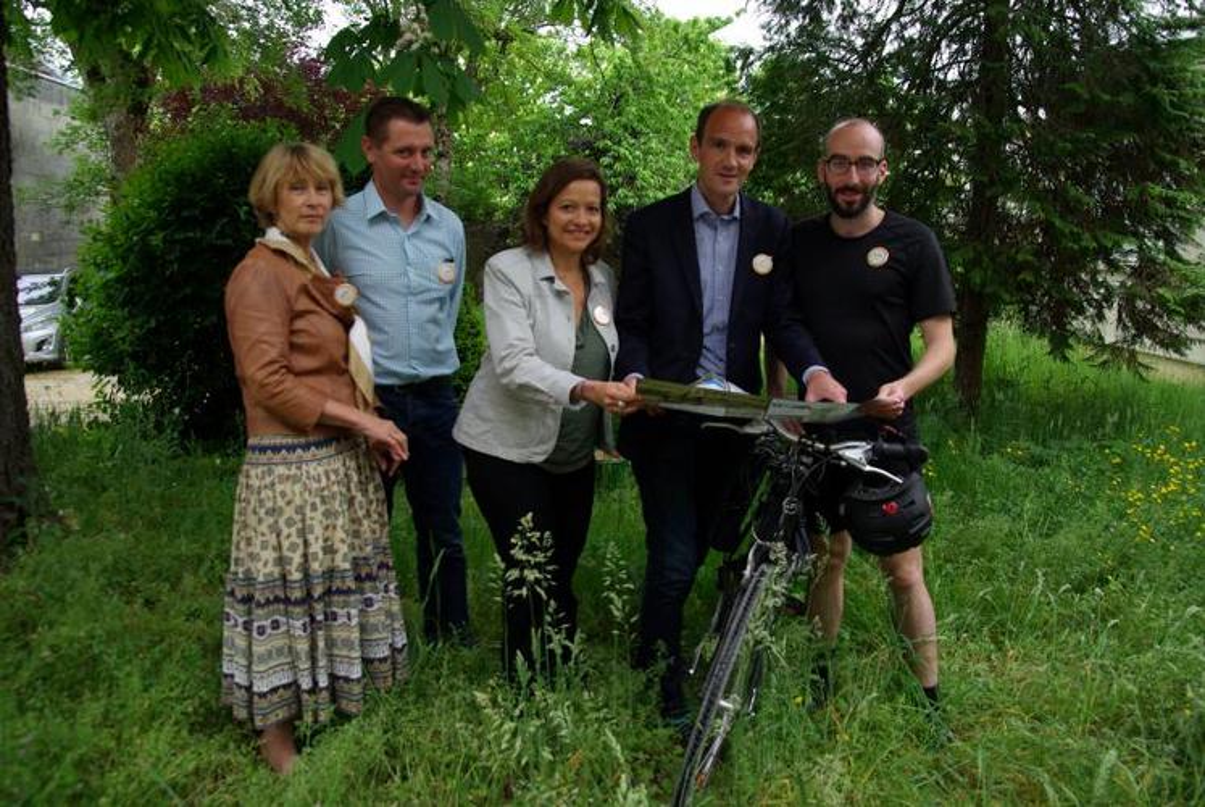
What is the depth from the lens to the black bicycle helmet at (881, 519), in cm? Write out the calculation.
Edge pixels: (841, 514), (933, 514)
Actual size across the view ≈ 28.6 cm
Size in pixels = 933 - 841 = 92 px
Focal length ≈ 950 px
Depth = focal length * actual size / size in pixels = 950 * 28.6 / 92 = 295.3 cm
